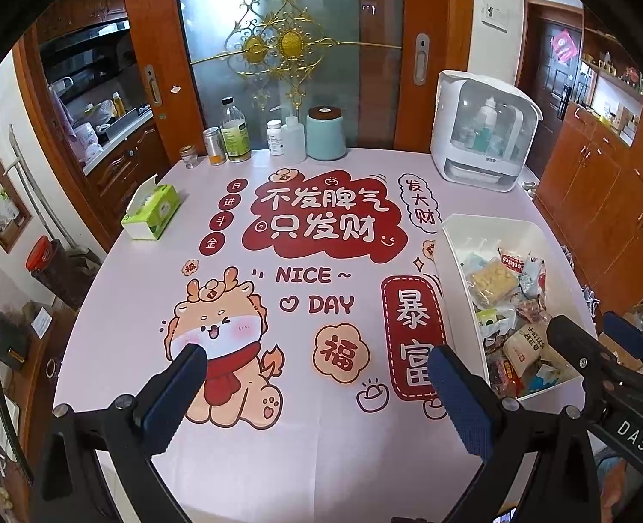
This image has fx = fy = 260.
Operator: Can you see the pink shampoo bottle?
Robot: No.
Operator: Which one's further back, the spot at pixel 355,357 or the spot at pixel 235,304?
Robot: The spot at pixel 235,304 lies farther out.
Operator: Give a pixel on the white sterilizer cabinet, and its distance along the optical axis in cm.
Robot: 483,132, 50.3 cm
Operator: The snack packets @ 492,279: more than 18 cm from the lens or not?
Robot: Yes.
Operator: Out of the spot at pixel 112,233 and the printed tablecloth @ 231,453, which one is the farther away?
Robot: It would be the spot at pixel 112,233.
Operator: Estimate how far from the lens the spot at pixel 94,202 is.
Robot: Maybe 97.3 cm.
